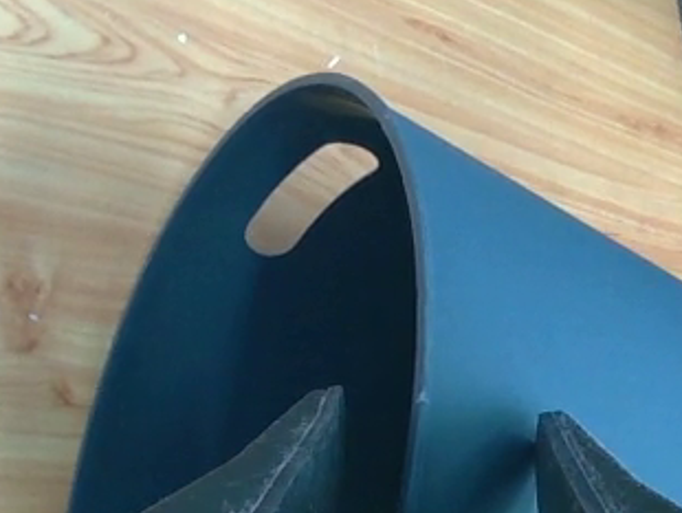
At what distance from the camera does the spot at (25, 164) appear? 29.9cm
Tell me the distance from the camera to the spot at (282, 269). 27.3cm
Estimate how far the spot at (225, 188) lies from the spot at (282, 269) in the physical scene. 3.5cm
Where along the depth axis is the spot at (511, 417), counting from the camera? 14.3cm
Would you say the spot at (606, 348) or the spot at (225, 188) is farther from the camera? the spot at (225, 188)
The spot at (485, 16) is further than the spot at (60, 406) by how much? 13.1cm
